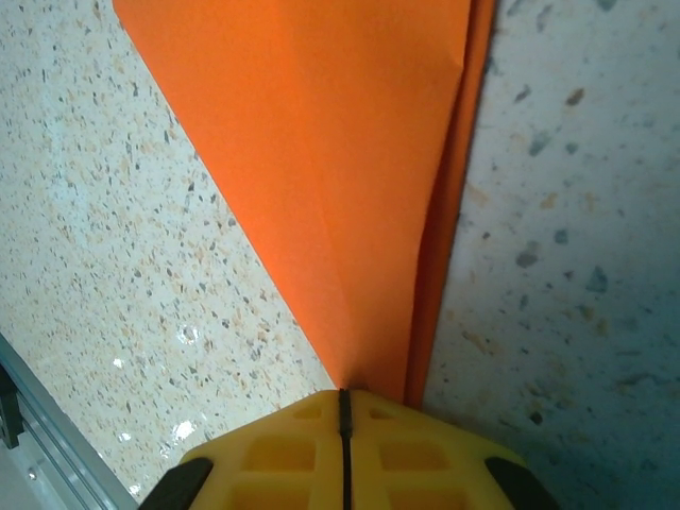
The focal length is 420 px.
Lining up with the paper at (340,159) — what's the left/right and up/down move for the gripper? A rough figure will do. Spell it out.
two millimetres to the left, then fifty-six millimetres up

